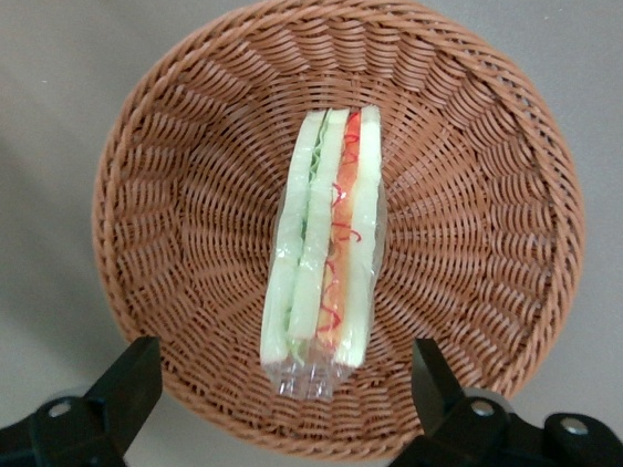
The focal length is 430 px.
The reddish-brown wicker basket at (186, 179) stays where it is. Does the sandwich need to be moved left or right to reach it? left
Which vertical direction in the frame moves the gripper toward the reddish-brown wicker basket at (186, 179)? up
